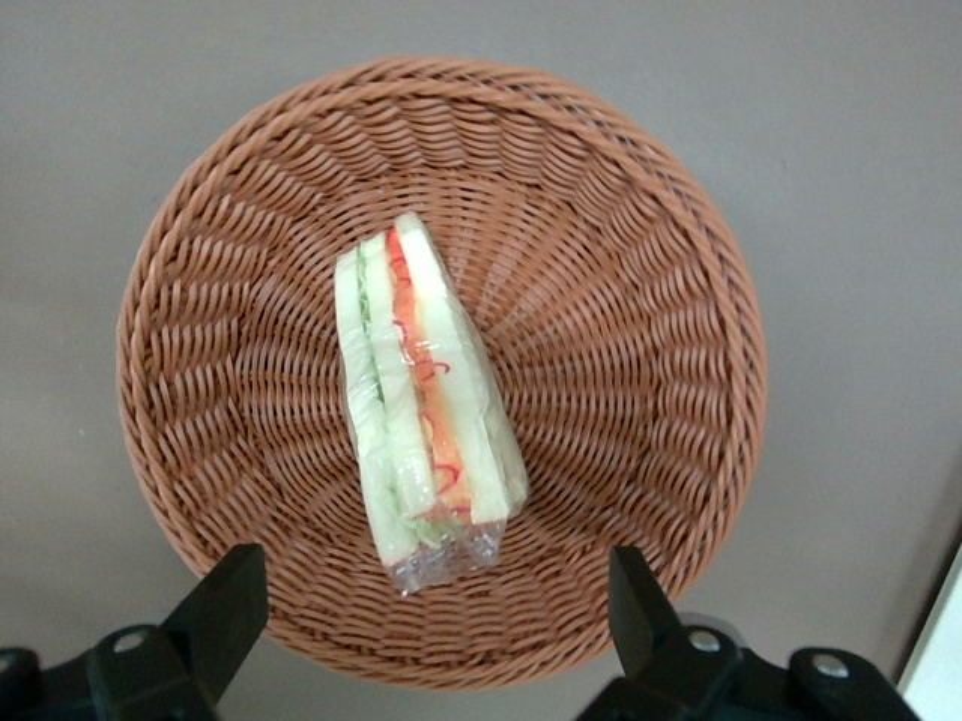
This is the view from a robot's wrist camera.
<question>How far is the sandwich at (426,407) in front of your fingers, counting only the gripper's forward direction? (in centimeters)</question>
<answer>about 5.5 centimeters</answer>
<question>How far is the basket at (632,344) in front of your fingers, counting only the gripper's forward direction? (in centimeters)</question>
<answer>about 14.0 centimeters</answer>
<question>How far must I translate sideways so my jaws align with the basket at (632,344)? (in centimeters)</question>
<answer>8.7 centimeters right</answer>
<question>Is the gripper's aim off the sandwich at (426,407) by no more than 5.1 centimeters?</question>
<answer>yes</answer>
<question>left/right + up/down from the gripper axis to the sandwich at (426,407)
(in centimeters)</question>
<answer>0.9 centimeters left, 2.9 centimeters up</answer>
